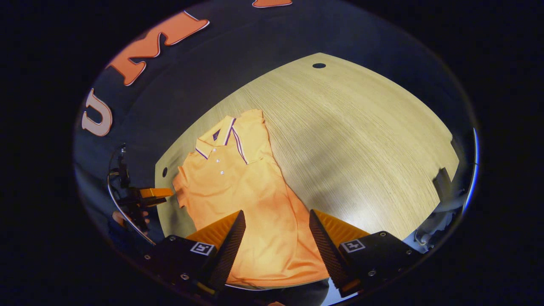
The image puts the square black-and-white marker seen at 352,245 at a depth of 0.059 meters.
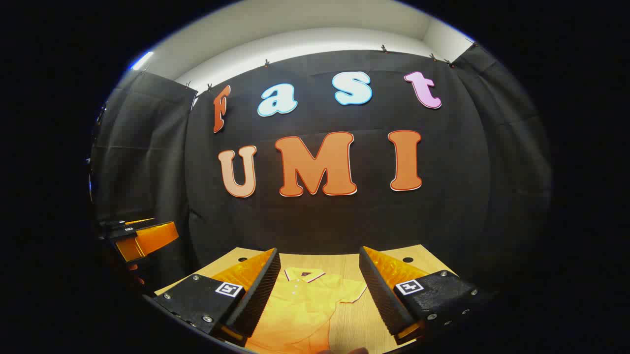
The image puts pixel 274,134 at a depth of 0.710 meters.
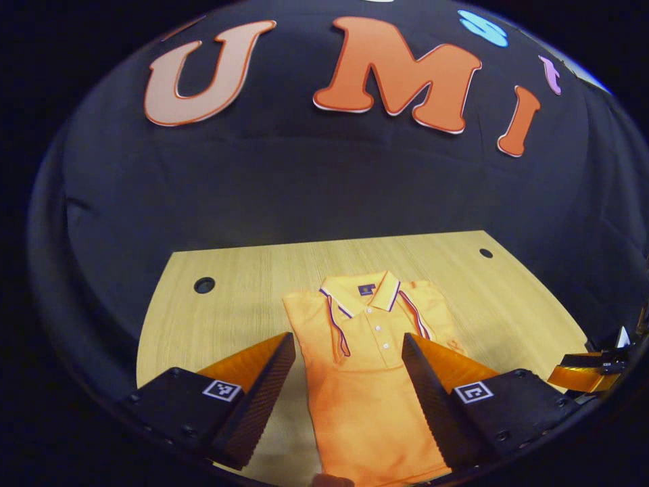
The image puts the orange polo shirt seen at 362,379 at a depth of 0.292 meters.
